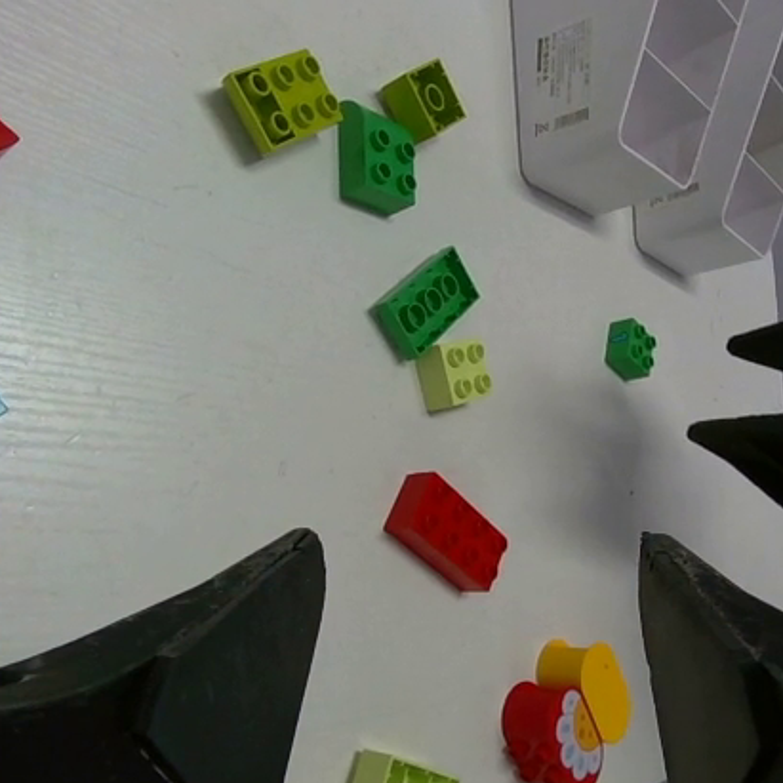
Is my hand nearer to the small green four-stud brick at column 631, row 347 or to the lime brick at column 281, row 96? lime brick
